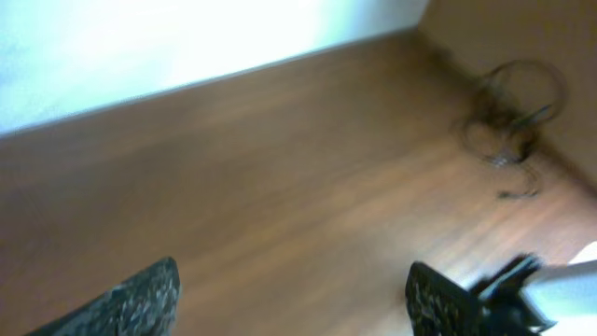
pixel (305, 31) depth estimate: 84 centimeters
pixel (326, 221) camera distance: 62 centimeters
pixel (122, 301) → pixel (134, 208) length: 59 centimeters
less depth (pixel (134, 208) vs pixel (122, 301)): Pixel (122, 301)
Euclidean pixel (307, 101)–pixel (305, 31): 21 centimeters
measured depth of pixel (121, 321): 7 centimeters
